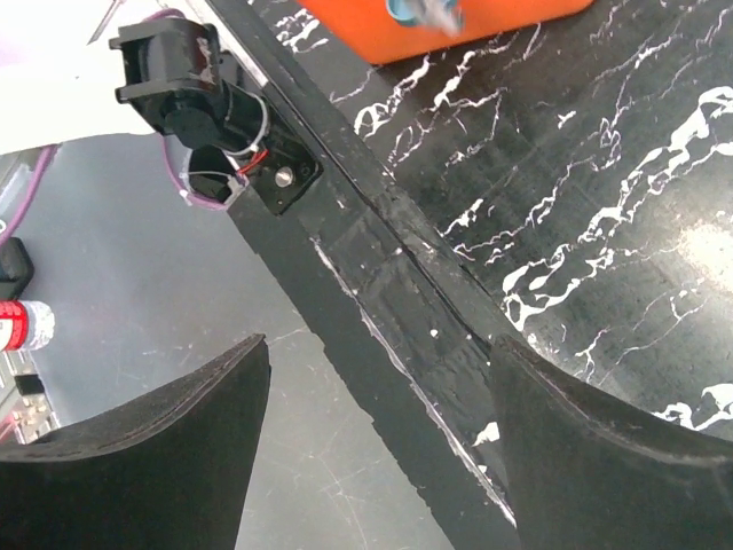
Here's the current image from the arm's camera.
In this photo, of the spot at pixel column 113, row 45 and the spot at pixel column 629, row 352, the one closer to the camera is the spot at pixel column 629, row 352.
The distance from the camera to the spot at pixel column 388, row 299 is 436 mm.
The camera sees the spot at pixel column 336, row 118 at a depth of 479 mm.
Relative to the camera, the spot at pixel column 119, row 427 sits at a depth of 80 mm.
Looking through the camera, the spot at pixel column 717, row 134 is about 325 mm away.
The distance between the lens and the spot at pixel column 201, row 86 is 395 mm.
